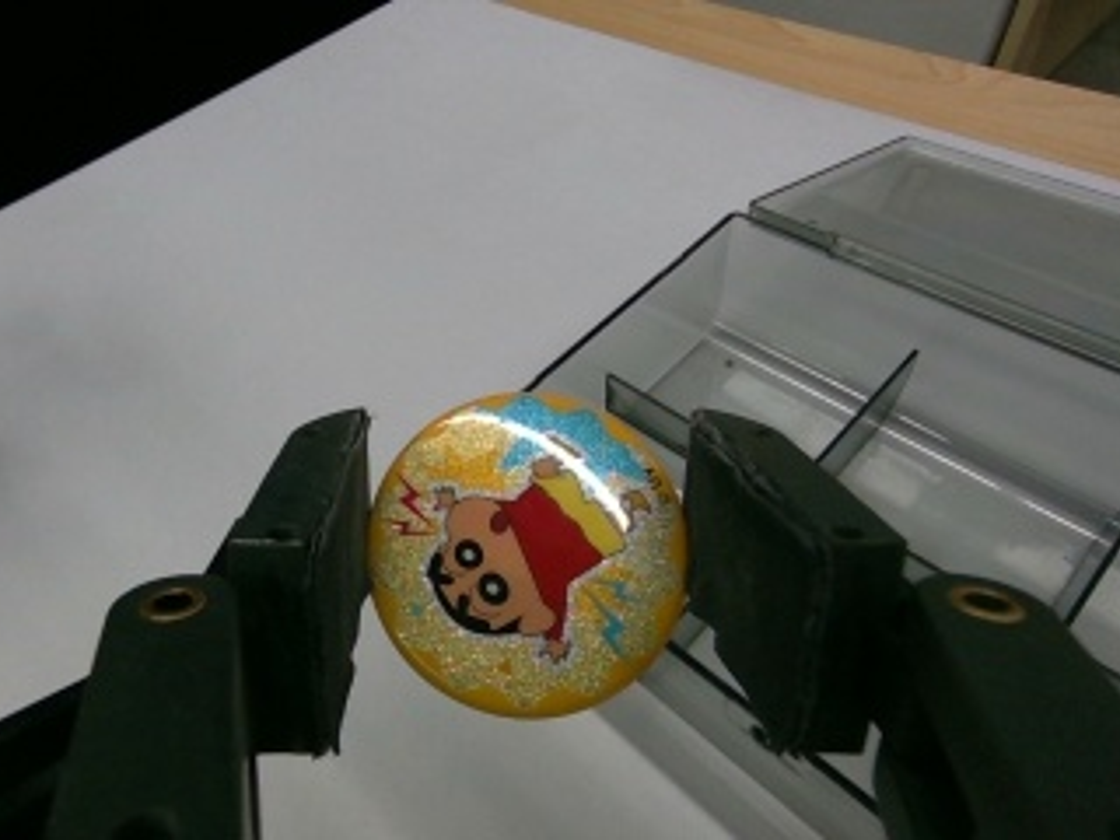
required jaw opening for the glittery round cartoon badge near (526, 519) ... 4 centimeters
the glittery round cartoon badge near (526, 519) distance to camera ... 9 centimeters
